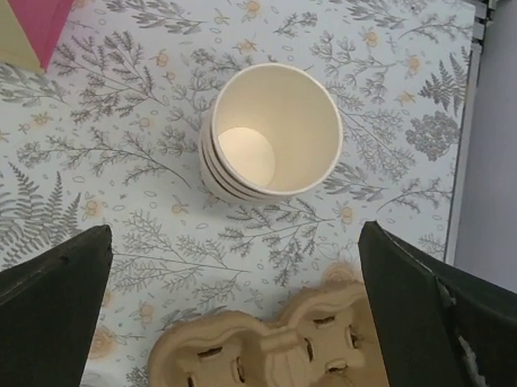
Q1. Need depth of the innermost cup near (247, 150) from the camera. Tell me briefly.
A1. 39.5 cm, roughly.

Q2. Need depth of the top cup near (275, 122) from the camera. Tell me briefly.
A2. 36.4 cm, roughly.

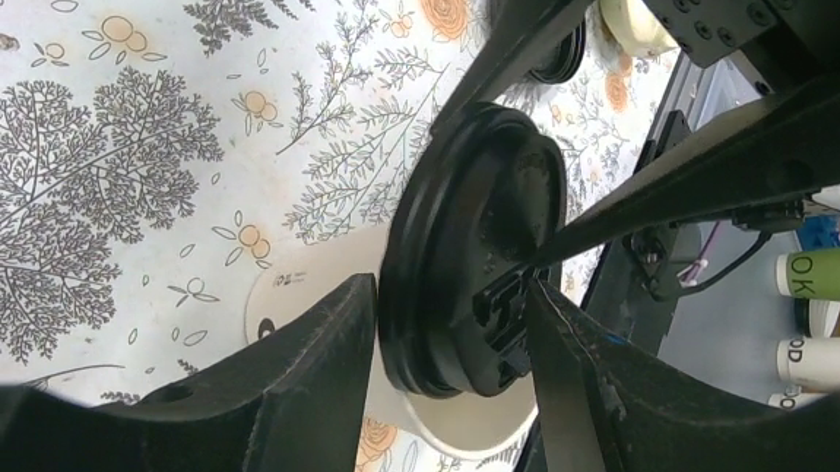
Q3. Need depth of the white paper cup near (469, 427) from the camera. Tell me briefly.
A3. 19.1 cm, roughly.

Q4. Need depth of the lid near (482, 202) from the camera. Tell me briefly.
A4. 14.9 cm, roughly.

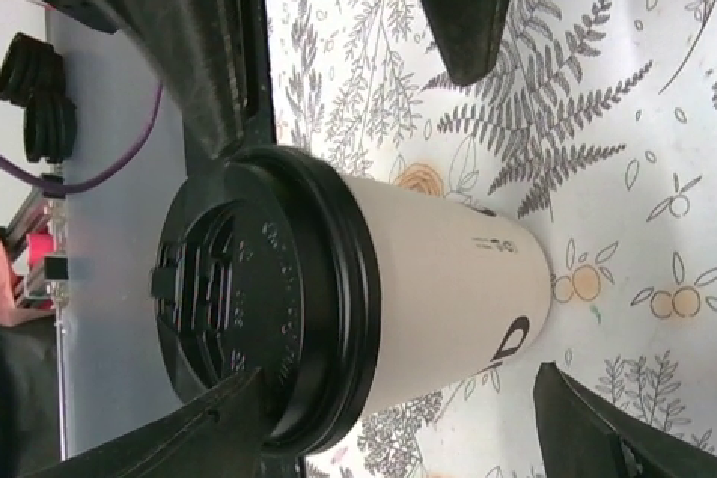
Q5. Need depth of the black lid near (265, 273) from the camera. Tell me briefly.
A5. 15.1 cm, roughly.

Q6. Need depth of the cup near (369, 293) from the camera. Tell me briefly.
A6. 14.4 cm, roughly.

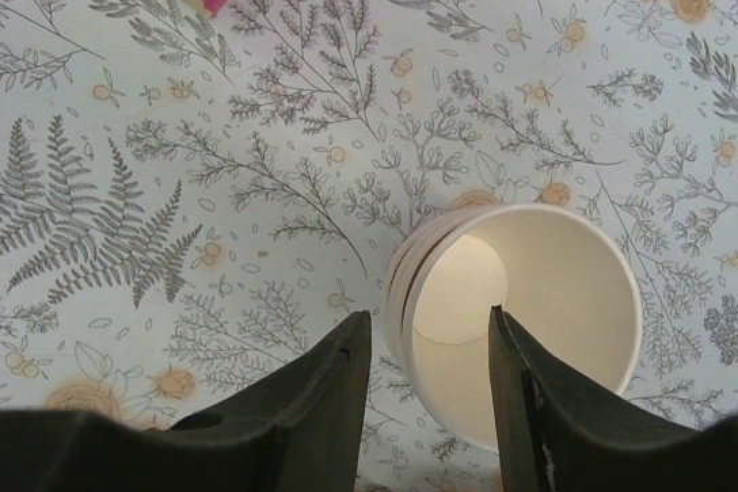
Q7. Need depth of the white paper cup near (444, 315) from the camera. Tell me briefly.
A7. 32.5 cm, roughly.

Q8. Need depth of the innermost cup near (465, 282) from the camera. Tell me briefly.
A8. 32.6 cm, roughly.

